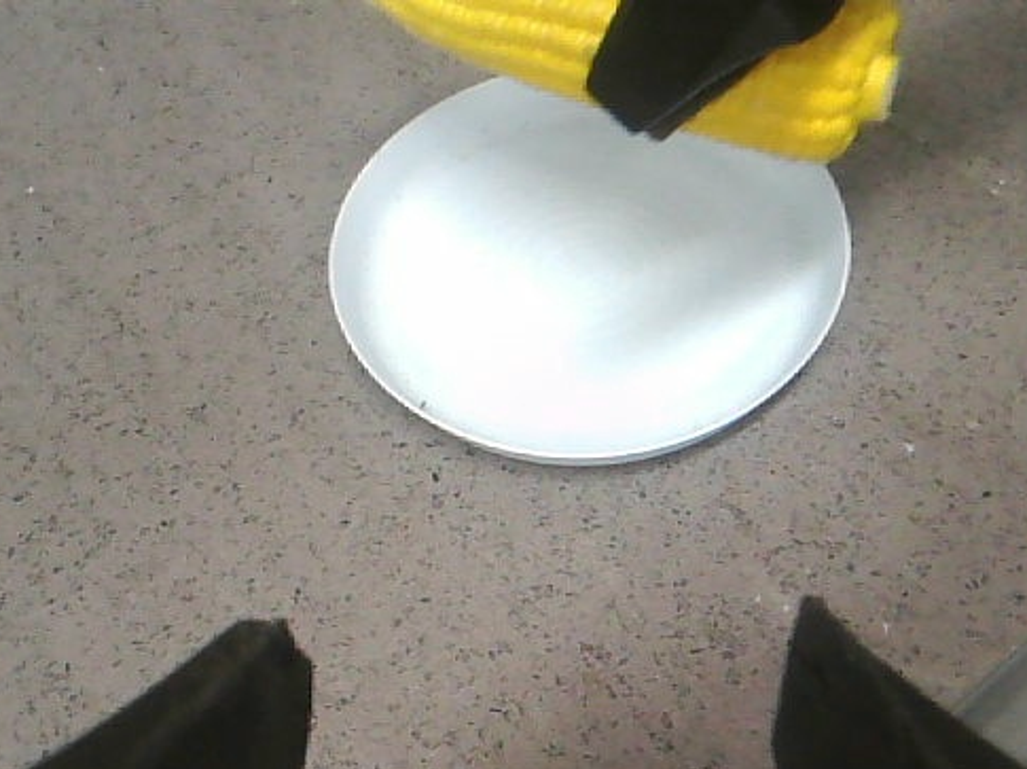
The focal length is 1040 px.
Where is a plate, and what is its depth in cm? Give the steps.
Pixel: (577, 291)
Opposite edges: (336, 220), (814, 351)
Size in pixels = sqrt((814 - 336)**2 + (351 - 220)**2) = 496 px
Physical size ~ 17.8 cm
Distance from the camera = focal length * physical size / size in pixels = 1040 * 17.8 / 496 = 37.3 cm
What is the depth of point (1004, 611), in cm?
30.9
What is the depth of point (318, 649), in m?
0.317
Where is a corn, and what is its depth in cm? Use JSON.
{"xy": [803, 104], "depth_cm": 27.7}
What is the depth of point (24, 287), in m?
0.403
